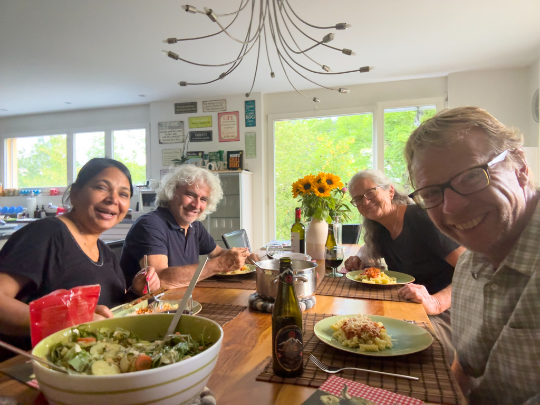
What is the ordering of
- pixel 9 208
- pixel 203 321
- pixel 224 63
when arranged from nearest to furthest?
1. pixel 203 321
2. pixel 224 63
3. pixel 9 208

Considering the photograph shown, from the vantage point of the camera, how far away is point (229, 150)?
520cm

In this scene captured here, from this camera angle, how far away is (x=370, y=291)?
1.41m

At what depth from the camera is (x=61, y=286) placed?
121 centimetres

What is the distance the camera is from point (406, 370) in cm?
75

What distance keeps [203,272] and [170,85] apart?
147 inches

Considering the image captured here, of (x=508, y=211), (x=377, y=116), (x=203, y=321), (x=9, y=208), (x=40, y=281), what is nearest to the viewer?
(x=203, y=321)

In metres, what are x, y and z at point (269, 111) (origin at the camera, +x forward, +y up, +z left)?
(5.15, 1.37, 0.00)

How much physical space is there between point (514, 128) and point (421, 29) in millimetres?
2763

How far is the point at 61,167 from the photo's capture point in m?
6.12

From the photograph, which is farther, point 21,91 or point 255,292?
point 21,91

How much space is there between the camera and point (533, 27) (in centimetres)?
313

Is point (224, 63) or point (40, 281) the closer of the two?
point (40, 281)

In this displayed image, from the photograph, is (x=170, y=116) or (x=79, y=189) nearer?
(x=79, y=189)

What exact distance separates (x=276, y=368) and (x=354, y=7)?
2905 mm

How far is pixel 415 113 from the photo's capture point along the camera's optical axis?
4.65 metres

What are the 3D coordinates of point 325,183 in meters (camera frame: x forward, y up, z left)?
(2.05, 0.11, -0.33)

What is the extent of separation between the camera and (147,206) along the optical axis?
16.6 ft

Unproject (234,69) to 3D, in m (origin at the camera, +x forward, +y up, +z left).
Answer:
(4.12, 1.59, 0.42)

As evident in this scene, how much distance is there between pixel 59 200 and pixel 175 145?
7.80 ft

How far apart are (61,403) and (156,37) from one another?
3.41 metres

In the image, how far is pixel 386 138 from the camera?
471cm

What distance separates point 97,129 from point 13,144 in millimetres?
1924
